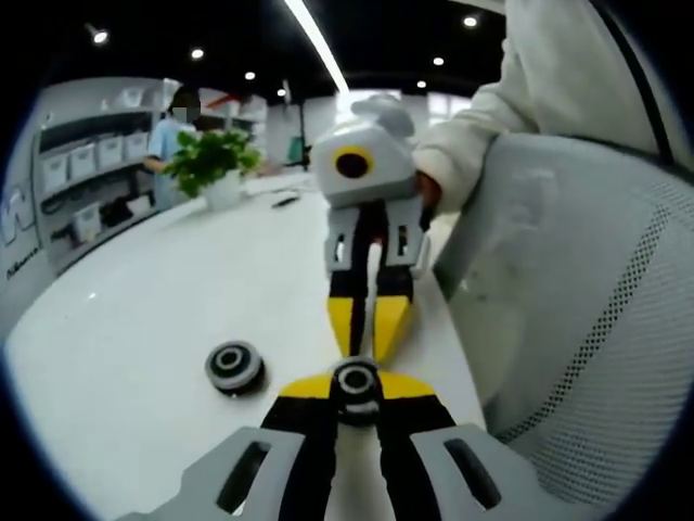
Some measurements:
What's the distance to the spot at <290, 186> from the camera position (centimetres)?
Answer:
Roughly 101.5 centimetres.
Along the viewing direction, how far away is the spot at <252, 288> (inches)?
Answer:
9.6 inches or so.
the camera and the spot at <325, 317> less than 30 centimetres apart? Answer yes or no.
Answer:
Yes
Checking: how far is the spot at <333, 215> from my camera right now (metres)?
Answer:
Its depth is about 0.195 metres.
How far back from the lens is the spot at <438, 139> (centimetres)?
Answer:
I'd estimate 23.1 centimetres.
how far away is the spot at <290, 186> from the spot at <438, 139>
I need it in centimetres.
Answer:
roughly 90.7 centimetres
